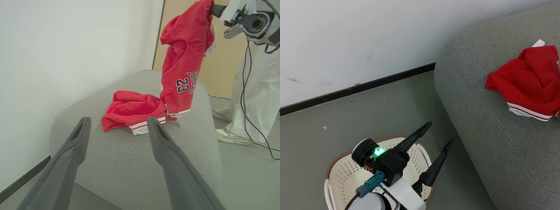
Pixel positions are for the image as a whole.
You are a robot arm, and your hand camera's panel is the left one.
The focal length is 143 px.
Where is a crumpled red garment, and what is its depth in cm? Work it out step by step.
Position in the image: (133, 109)
Edges: (136, 134), (140, 93)
Size in the image = √((140 − 136)² + (134 − 93)²) = 41 px
Actual size ≈ 11.7 cm
Distance = focal length × actual size / size in the image = 143 × 11.7 / 41 = 40.8 cm
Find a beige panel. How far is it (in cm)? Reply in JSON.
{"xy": [222, 64], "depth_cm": 139.1}
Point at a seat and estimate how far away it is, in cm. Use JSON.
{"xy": [116, 157], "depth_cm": 38.0}
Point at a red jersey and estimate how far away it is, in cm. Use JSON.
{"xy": [183, 58], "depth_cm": 30.8}
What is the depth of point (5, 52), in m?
0.390
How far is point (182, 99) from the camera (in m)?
0.348
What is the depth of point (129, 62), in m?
1.160
